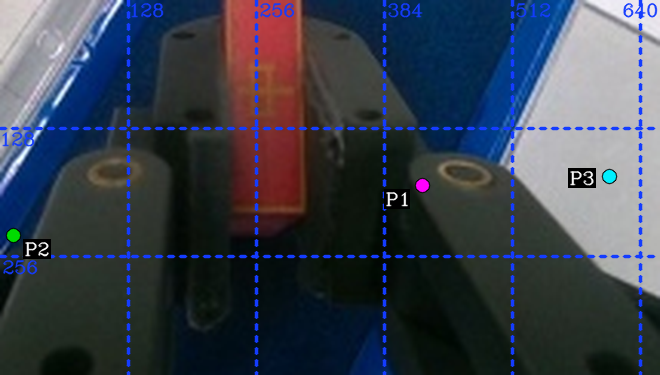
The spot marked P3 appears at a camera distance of 0.156 m.
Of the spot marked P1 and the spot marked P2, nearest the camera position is the spot marked P1.
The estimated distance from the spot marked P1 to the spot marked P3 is 0.089 m.
